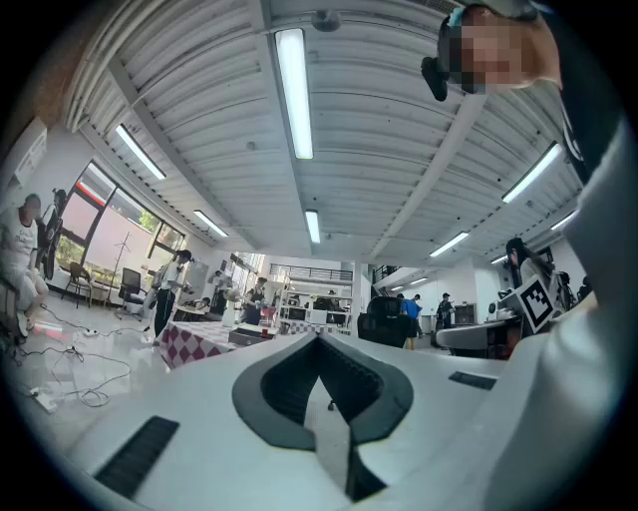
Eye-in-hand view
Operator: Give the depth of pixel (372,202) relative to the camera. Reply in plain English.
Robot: Maybe 2.60 m.
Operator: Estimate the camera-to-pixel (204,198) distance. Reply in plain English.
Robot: Looks like 2.53 m.
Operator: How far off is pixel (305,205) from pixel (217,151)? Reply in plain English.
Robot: Approximately 1.81 m.
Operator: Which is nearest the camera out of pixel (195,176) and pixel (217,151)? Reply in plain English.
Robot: Should be pixel (217,151).
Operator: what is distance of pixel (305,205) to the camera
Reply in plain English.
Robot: Close to 2.92 m.
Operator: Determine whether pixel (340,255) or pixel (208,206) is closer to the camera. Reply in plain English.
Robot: pixel (208,206)
